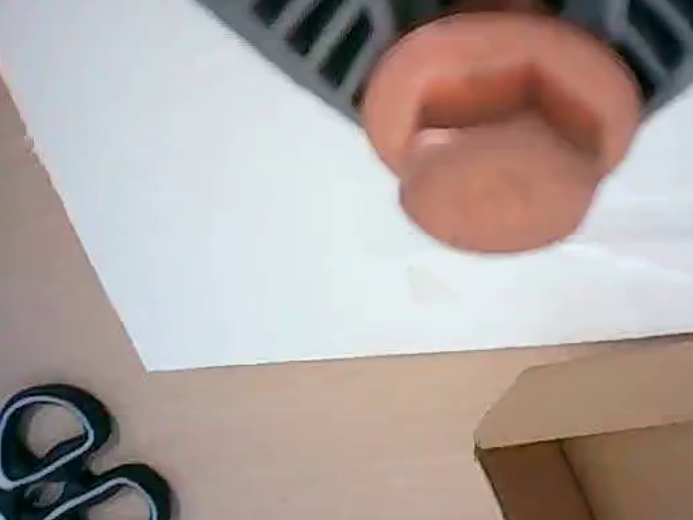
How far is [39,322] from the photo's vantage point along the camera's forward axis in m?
0.327

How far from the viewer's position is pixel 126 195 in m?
0.305

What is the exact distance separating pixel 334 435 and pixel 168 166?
0.502 ft

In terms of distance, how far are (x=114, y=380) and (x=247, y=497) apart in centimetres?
9.4

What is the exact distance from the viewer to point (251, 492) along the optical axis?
0.315m

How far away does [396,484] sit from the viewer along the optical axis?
296mm

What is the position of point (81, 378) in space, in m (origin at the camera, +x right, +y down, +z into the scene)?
(-0.141, 0.063, 0.324)

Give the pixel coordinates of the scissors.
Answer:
(53, 482)

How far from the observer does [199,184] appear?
28.9cm

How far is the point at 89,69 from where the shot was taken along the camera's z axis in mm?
287

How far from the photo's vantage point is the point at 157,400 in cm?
32.2

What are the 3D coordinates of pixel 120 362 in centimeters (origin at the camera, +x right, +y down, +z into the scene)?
(-12.0, 5.5, 32.4)

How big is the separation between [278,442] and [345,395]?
4.8 cm

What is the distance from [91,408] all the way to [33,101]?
0.156m

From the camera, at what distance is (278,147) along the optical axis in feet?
0.872
